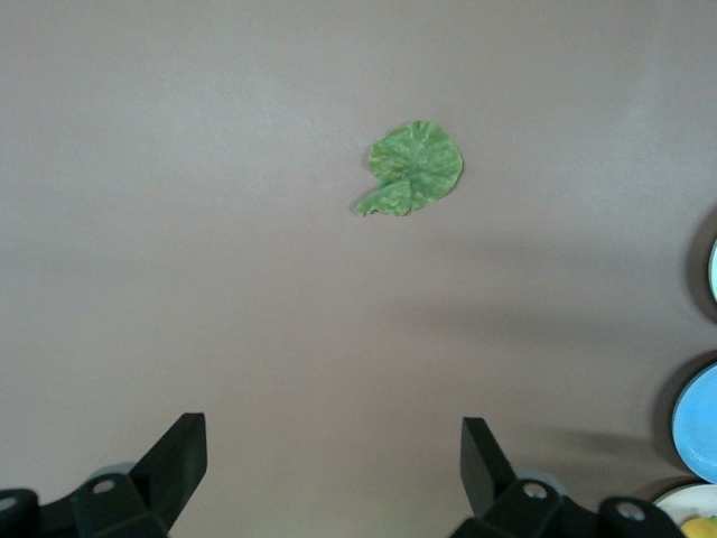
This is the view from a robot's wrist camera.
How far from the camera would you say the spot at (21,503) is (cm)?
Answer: roughly 10.2 centimeters
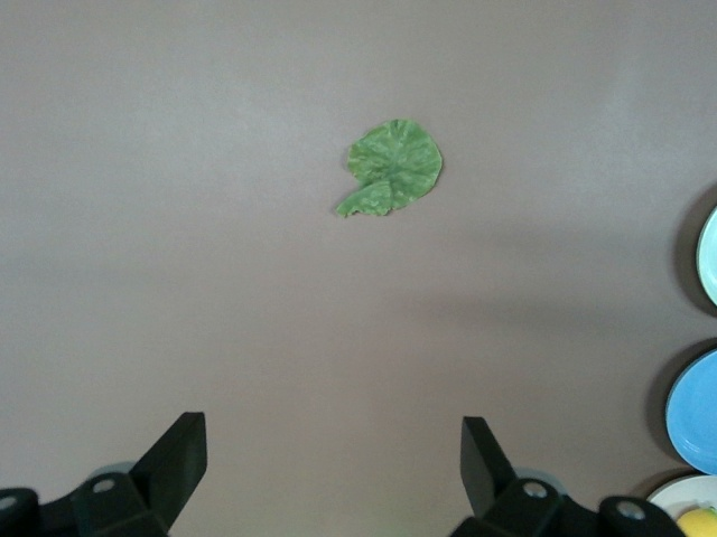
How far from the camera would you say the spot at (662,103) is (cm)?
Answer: roughly 51.6 centimeters
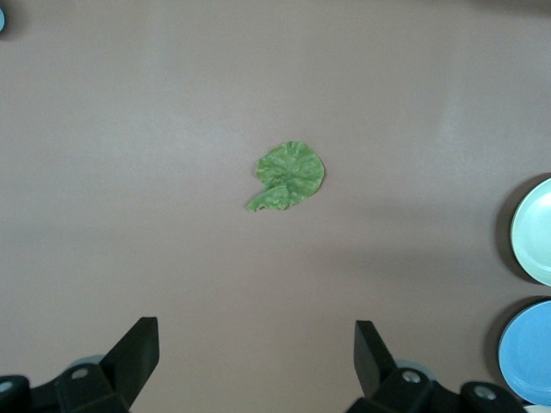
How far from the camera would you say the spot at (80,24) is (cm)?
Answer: roughly 57.8 centimeters
